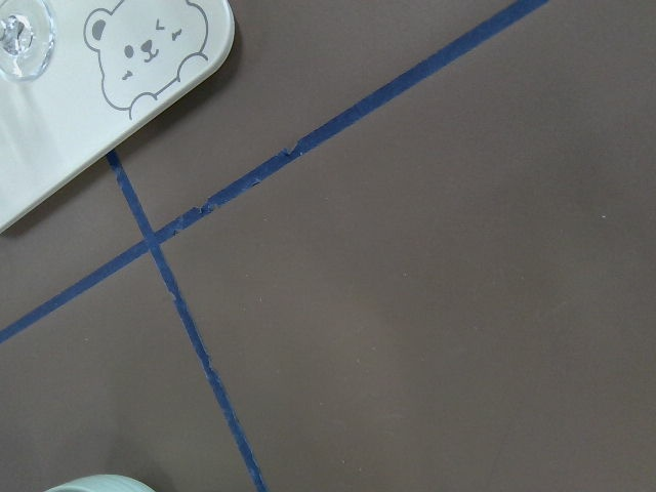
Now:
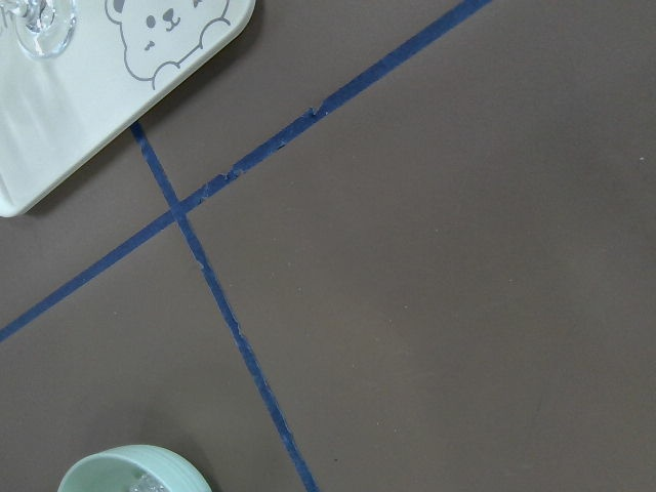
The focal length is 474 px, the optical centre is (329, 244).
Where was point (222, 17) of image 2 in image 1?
[200, 52]
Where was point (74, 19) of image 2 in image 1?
[52, 42]
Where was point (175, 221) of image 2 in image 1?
[149, 252]
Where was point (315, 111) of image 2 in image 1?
[289, 151]
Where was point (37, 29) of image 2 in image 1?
[15, 51]
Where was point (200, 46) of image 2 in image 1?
[177, 79]
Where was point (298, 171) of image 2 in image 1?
[272, 209]
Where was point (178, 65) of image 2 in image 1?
[156, 96]
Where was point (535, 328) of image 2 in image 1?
[498, 376]
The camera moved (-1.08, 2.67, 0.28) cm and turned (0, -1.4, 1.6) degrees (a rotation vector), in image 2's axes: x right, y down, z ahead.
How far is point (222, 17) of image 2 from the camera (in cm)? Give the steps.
Match in image 1: (200, 52)
Lens distortion: small
Without the rotation = (200, 52) rotated by (0, 1.4, -1.6) degrees = (207, 57)
Parallax in y = 57 − 17 = 40 px
Pixels from centre = 57 − 244 = -187 px
Depth = (focal length × move down − pixels from centre × move ahead) / parallax = (474 × 2.67 − (-187) × 0.28) / 40 = (1265.58 − (-52.36)) / 40 = 1317.94 / 40 = 32.9 cm
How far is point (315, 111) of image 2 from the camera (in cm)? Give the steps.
Match in image 1: (289, 151)
Lens distortion: small
Without the rotation = (289, 151) rotated by (0, 1.4, -1.6) degrees = (298, 152)
Parallax in y = 152 − 111 = 41 px
Pixels from centre = 152 − 244 = -92 px
Depth = (focal length × move down − pixels from centre × move ahead) / parallax = (474 × 2.67 − (-92) × 0.28) / 41 = (1265.58 − (-25.76)) / 41 = 1291.34 / 41 = 31.5 cm
